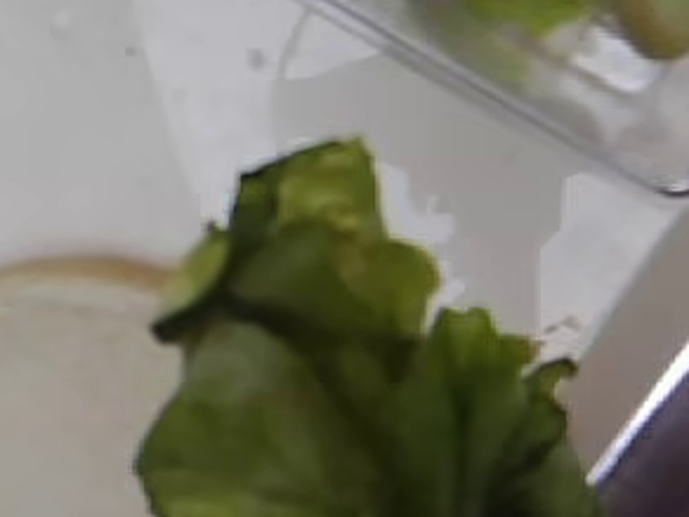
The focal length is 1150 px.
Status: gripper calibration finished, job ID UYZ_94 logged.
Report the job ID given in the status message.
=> UYZ_94
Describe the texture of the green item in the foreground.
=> It looks leafy, with ruffled, uneven edges and folds.
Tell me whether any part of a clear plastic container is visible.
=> Yes, part of one is visible.
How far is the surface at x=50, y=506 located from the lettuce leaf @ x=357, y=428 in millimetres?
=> 149
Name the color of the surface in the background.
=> White or light gray
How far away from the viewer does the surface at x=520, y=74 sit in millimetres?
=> 213
